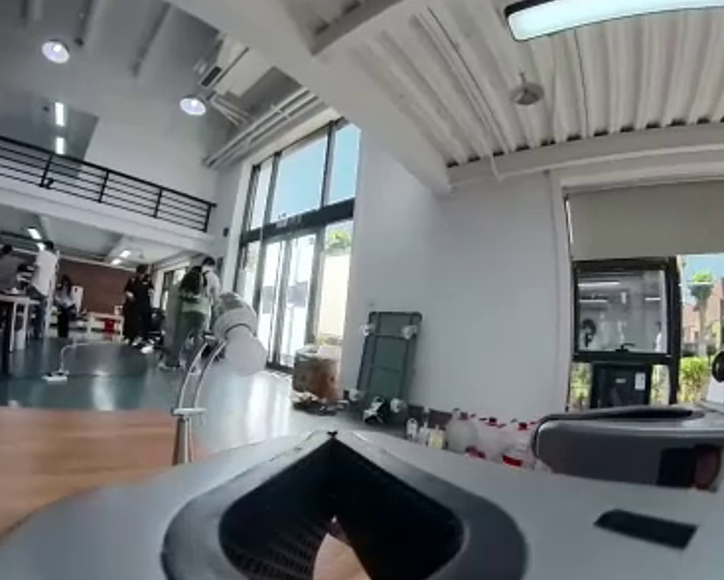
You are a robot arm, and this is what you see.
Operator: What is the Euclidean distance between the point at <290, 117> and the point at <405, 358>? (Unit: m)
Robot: about 4.795 m
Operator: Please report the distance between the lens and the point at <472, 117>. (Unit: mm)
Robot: about 2185 mm
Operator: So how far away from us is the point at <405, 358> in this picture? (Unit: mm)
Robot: about 2903 mm
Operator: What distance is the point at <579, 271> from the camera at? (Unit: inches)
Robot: about 95.2 in
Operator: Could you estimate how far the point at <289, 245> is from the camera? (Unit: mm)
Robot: about 5034 mm
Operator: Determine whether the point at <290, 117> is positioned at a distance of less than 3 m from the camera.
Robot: no
